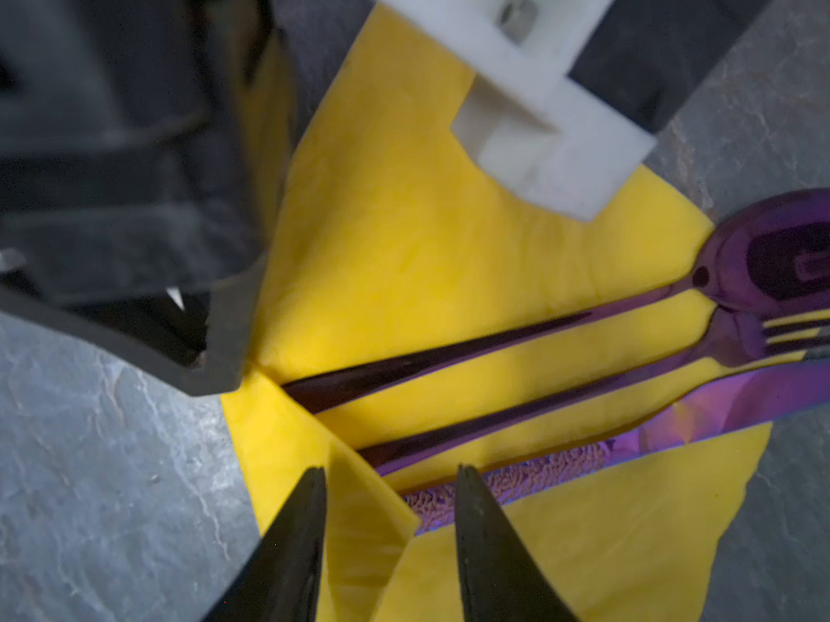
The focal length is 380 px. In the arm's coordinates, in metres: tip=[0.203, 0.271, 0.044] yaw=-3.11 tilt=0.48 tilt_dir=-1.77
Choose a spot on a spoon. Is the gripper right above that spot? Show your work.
Spoon: at (791, 257)
Going straight down, the gripper lands at: (373, 435)
Error right in the image ≈ 0.138 m
Error up in the image ≈ 0.056 m
Image right, in the arm's axes = (cos(yaw), sin(yaw)) = (cos(-3.11), sin(-3.11)) = (-1.000, -0.032)
Image up, in the arm's axes = (-sin(yaw), cos(yaw)) = (0.032, -1.000)
Move = error right * image right + error up * image up = 0.138 * (-1.000, -0.032) + 0.056 * (0.032, -1.000) = (-0.136, -0.060) m
Target = tip + move = (0.203, 0.271) + (-0.136, -0.060) = (0.067, 0.211) m
Length of the move = sqrt((-0.136)^2 + (-0.060)^2) = 0.149 m
Lined up (within 0.02 m)? 0.149 >= 0.02, so no
